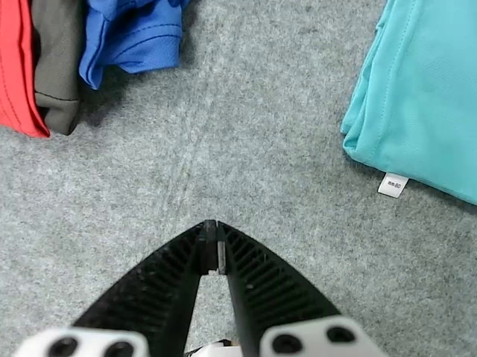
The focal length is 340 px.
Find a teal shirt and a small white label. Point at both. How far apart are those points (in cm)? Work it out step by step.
Teal shirt: pixel (410, 124), depth: about 20.3 cm
Small white label: pixel (393, 184), depth: about 21.7 cm
Offset in the image plane: about 3.6 cm
Depth offset = 21.7 - 20.3 = 1.4 cm
Total distance = sqrt(offset in the image plane^2 + depth offset^2) = sqrt(3.6^2 + 1.4^2) = 3.9 cm
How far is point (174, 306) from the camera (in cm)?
8.8
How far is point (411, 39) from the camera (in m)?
0.199
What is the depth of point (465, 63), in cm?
19.9
